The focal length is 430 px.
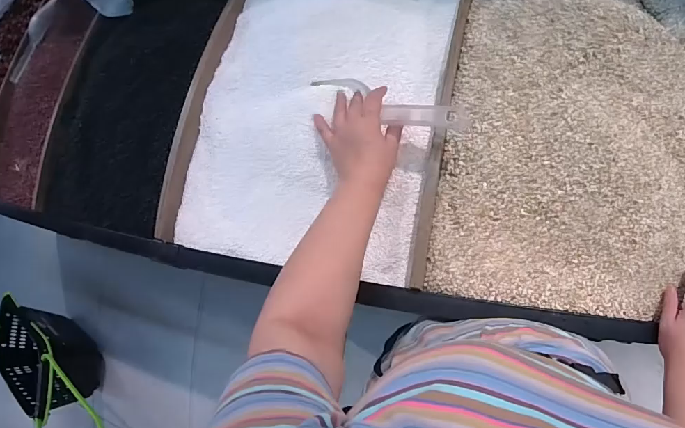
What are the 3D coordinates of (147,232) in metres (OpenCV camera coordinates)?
(-0.318, 0.023, 0.642)

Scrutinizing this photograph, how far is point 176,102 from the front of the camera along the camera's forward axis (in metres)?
0.678

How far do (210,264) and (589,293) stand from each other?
52.8 centimetres

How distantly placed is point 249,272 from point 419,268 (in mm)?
243

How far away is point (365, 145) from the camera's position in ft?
1.633

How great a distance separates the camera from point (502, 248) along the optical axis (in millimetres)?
525

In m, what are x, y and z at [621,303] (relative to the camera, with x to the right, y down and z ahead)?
(0.353, 0.114, 0.455)

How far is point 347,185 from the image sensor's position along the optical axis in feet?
1.584

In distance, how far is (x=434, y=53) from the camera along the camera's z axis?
0.588 m

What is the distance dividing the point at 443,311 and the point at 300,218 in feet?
0.741

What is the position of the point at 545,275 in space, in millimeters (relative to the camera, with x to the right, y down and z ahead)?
(256, 77, 496)

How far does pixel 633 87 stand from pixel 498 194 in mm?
256

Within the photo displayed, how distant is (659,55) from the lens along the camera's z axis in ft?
1.512

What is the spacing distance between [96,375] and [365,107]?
1.712m

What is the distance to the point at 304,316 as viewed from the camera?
1.279ft

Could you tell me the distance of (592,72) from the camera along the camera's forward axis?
0.490 meters

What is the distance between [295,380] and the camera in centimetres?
29.4
